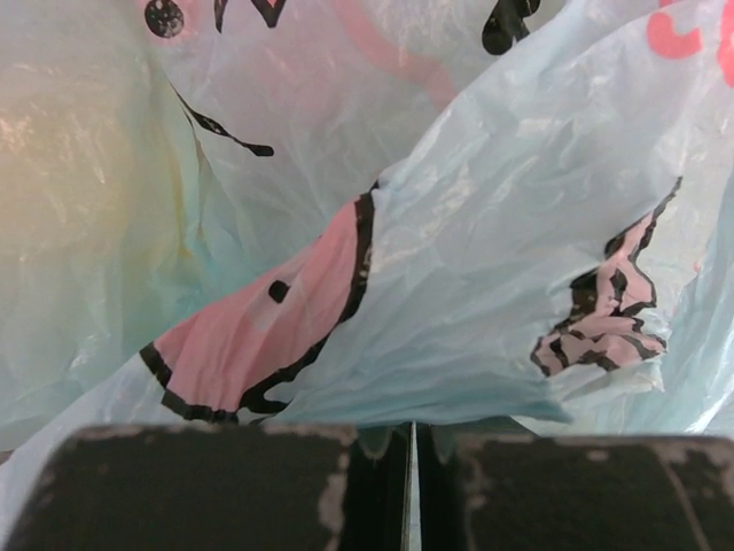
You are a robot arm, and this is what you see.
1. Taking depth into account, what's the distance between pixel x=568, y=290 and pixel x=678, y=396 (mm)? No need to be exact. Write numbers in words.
Ninety millimetres
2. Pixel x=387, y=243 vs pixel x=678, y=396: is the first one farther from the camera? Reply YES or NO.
NO
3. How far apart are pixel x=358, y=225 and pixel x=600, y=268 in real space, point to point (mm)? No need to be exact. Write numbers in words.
Forty-one millimetres
